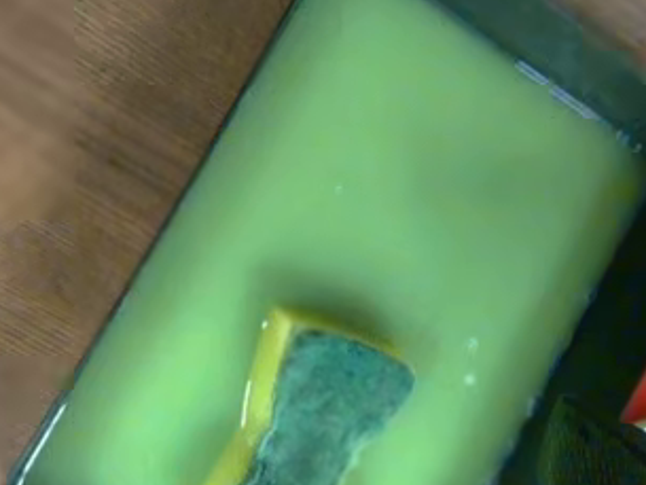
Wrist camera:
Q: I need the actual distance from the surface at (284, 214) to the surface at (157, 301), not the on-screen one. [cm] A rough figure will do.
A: 6 cm
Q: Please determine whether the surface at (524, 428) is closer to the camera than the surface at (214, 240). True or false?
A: False
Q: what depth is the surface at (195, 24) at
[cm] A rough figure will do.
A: 26 cm
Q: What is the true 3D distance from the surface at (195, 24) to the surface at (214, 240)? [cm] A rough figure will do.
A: 8 cm
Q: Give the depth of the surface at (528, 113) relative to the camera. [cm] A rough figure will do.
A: 30 cm
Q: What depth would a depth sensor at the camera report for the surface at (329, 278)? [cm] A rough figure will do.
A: 28 cm
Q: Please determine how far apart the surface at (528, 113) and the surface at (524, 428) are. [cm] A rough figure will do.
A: 13 cm
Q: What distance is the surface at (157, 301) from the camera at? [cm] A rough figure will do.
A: 25 cm
